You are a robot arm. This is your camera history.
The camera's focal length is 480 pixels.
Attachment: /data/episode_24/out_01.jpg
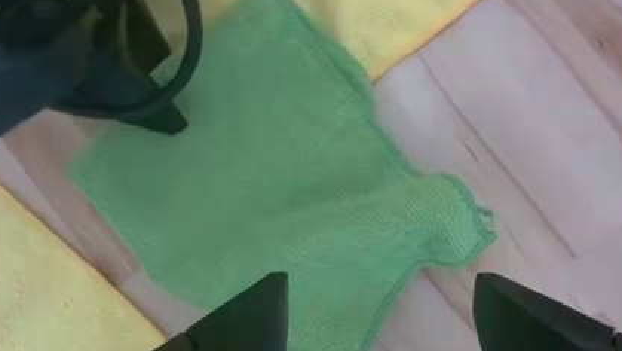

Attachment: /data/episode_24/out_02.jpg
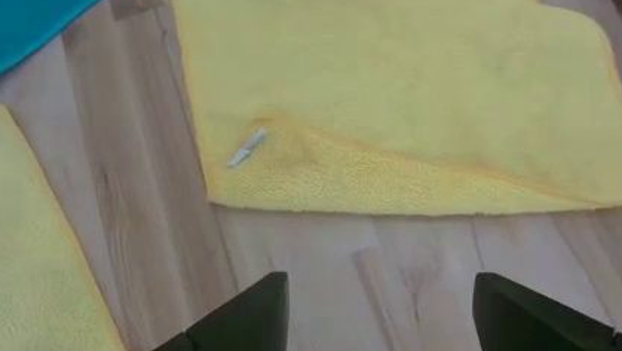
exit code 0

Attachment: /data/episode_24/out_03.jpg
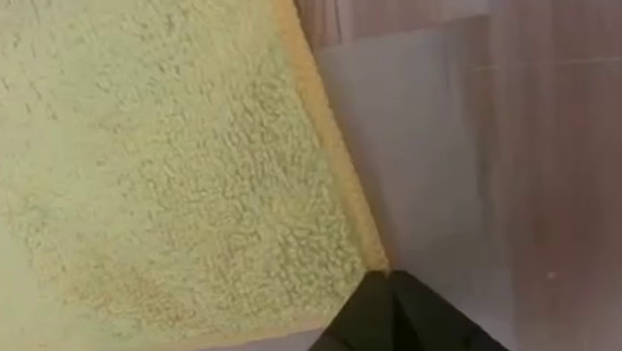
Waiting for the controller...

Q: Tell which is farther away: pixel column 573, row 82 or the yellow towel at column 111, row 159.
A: The yellow towel at column 111, row 159.
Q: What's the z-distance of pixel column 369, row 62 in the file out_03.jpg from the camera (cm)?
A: 10.2 centimeters.
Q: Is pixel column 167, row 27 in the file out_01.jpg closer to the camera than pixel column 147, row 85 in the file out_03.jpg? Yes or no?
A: No.
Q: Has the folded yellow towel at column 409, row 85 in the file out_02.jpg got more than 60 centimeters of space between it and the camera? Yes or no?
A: No.
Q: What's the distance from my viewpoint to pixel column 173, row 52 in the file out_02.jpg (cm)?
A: 37.3 centimeters.
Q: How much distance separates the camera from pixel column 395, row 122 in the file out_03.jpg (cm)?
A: 10.2 centimeters.
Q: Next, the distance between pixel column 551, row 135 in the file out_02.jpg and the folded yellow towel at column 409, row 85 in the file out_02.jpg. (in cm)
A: 10.2 centimeters.
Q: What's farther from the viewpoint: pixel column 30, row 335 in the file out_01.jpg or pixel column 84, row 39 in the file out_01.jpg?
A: Pixel column 30, row 335 in the file out_01.jpg.
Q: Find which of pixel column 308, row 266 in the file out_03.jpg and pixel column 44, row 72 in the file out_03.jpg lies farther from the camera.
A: Pixel column 44, row 72 in the file out_03.jpg.
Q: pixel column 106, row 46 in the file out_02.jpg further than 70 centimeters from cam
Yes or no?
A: No.
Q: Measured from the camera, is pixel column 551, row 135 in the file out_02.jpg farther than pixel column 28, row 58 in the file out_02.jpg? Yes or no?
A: No.
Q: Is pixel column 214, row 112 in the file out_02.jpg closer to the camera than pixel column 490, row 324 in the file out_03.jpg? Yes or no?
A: No.
